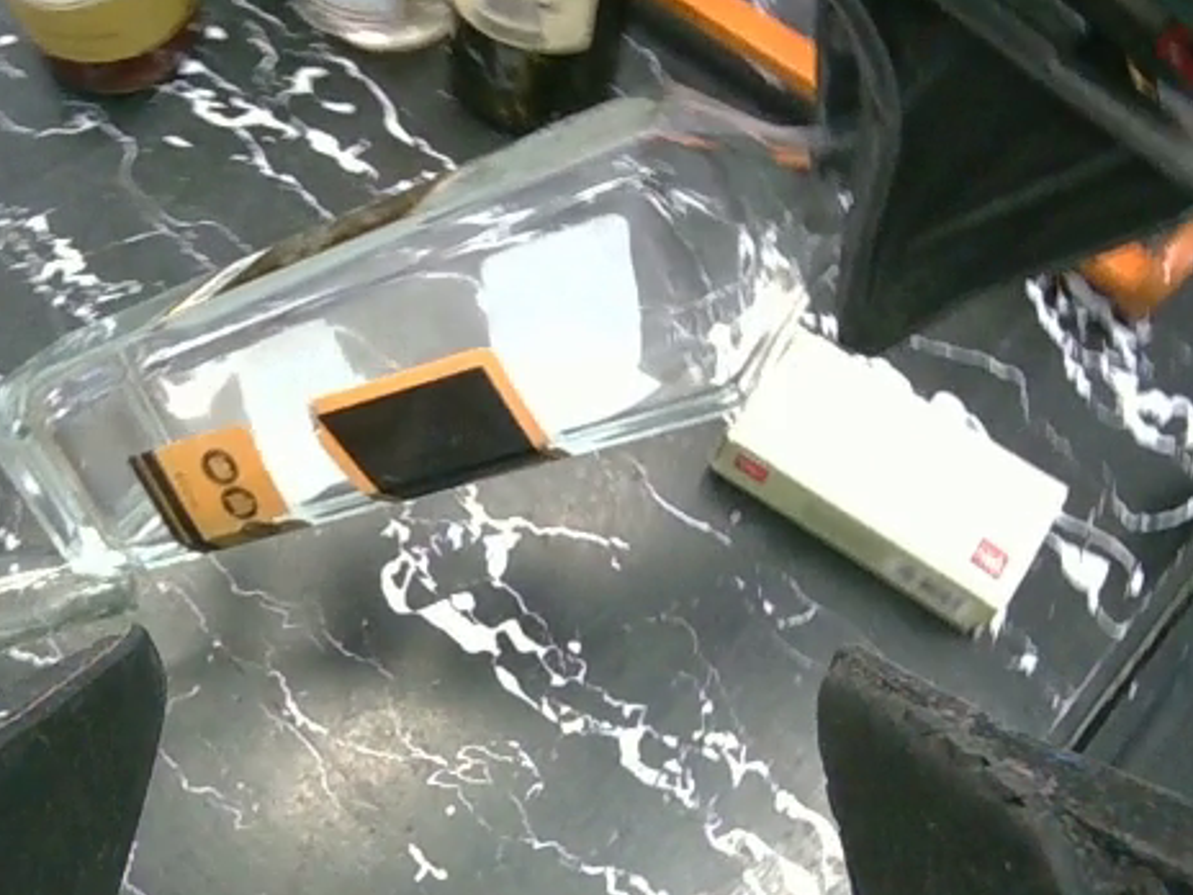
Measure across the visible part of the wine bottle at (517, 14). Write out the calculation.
Physical size ≈ 6.5 cm
Edges: (456, 14), (626, 14)
Size in pixels = 626 − 456 = 170 px
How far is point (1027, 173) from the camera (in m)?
0.203
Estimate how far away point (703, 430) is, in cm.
43.2
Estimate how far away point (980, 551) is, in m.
0.382
